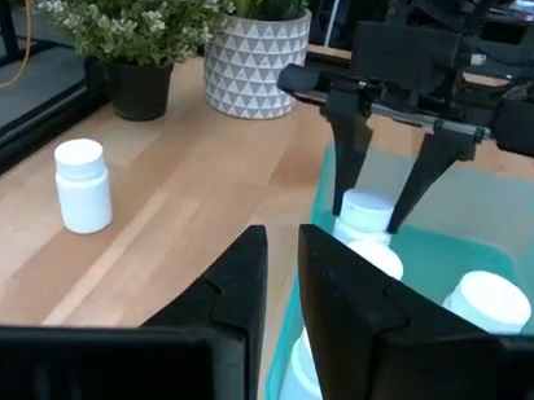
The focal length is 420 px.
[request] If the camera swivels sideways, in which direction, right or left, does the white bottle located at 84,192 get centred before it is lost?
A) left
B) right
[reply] A) left
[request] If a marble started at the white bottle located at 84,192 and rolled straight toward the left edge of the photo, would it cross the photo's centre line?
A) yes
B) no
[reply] B) no
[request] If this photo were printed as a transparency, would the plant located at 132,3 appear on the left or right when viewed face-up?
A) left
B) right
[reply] A) left
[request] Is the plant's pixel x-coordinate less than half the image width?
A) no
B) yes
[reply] B) yes
